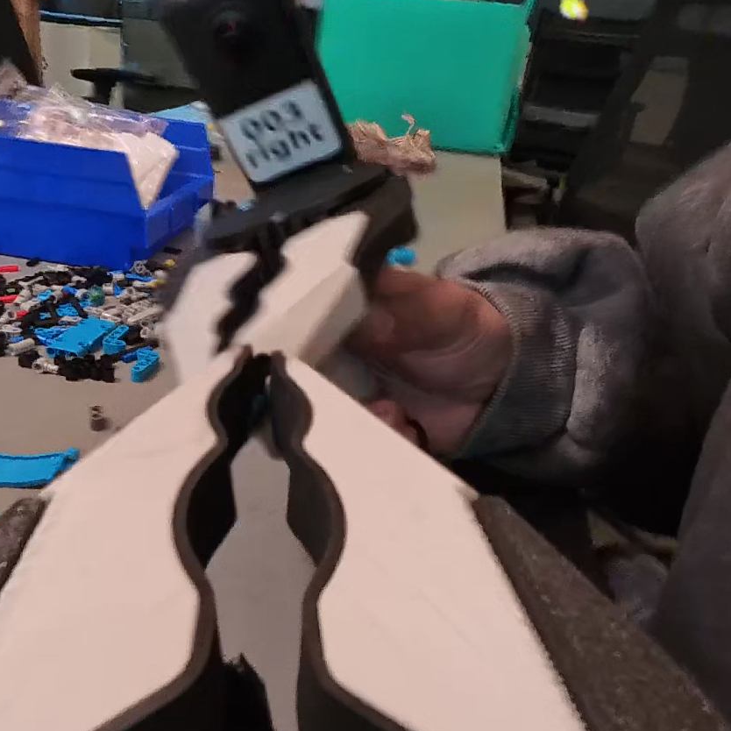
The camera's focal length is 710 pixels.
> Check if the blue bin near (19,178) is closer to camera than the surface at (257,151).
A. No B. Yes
A
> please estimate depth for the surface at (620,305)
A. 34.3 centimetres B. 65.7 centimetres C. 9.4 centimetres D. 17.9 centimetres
A
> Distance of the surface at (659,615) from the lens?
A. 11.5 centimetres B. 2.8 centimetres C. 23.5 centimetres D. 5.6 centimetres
C
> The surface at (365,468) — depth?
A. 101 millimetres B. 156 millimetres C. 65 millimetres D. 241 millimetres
A
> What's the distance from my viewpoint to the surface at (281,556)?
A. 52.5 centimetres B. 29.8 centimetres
B
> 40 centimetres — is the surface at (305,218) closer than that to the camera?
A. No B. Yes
B
